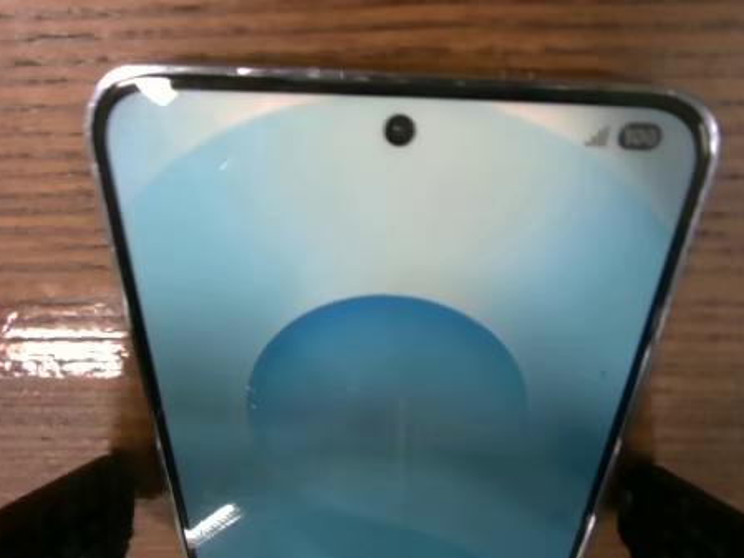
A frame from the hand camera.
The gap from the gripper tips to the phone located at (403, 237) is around 4.9 cm.
